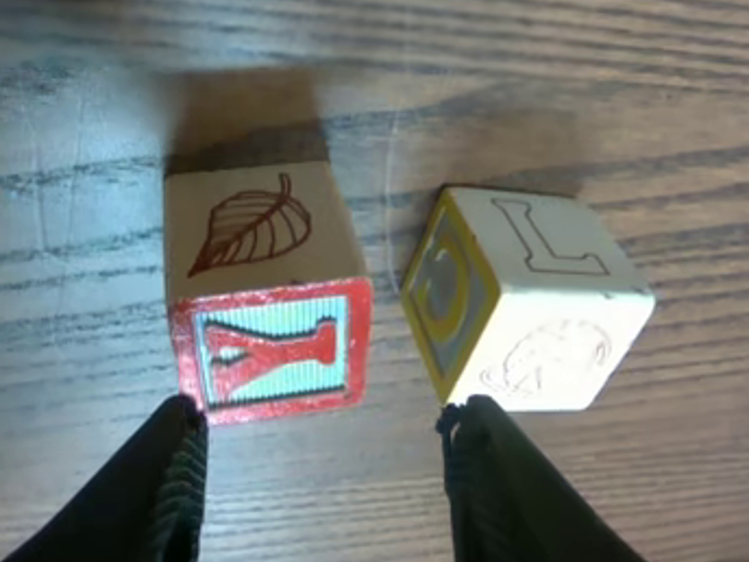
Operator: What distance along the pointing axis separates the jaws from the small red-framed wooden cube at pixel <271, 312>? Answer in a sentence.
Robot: Ignoring sideways offset, the small red-framed wooden cube at pixel <271, 312> is ahead of the fingertips along the gripper's axis by 13 mm.
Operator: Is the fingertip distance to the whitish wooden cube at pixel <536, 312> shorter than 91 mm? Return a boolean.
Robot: True
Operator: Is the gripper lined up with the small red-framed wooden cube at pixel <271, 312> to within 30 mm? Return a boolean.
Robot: True
